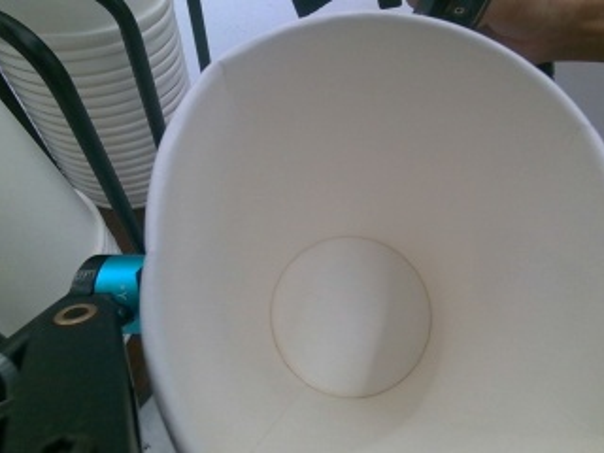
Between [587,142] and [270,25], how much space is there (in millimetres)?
352

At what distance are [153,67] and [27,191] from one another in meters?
0.080

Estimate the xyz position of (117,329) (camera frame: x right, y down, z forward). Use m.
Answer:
(-0.030, 0.017, 0.068)

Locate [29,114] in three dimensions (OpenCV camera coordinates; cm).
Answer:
(-12.1, -5.0, 18.8)

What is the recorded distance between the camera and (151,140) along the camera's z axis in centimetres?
19.3

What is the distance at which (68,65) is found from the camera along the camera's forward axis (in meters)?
0.155

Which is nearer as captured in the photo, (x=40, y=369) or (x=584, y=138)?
(x=40, y=369)

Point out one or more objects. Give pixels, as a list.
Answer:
- cup (378, 255)

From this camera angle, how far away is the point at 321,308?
14.4cm

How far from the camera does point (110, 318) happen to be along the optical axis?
70mm

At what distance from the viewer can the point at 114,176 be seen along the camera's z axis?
154mm

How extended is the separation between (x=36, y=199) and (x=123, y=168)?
80 mm

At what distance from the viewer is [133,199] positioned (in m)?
0.217

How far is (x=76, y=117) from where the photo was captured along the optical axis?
130 mm

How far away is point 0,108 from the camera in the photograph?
0.367 feet

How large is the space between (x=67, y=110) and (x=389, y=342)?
126mm

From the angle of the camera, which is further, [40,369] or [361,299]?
[361,299]

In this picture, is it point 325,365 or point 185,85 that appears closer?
point 325,365
